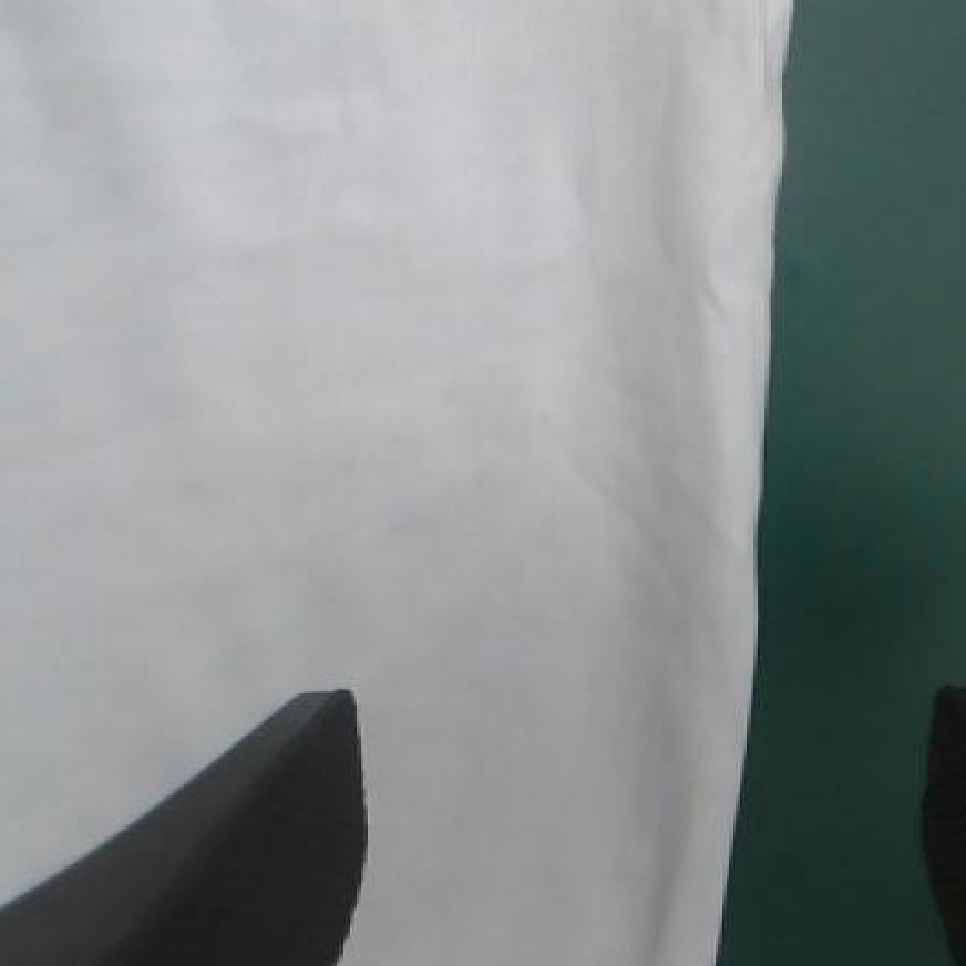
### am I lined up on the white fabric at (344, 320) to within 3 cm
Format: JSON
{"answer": false}

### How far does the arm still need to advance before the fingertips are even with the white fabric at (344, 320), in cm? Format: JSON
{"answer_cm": 7}

